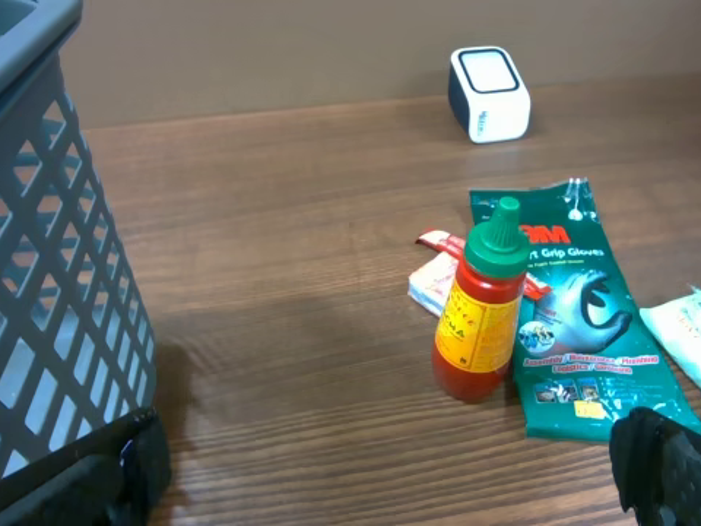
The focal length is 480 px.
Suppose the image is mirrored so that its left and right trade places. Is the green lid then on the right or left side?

left

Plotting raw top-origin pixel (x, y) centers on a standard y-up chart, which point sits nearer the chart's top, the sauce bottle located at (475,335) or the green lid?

the sauce bottle

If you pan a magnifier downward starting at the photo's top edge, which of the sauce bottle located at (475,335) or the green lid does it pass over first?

the green lid

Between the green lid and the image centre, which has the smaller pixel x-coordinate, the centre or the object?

the centre

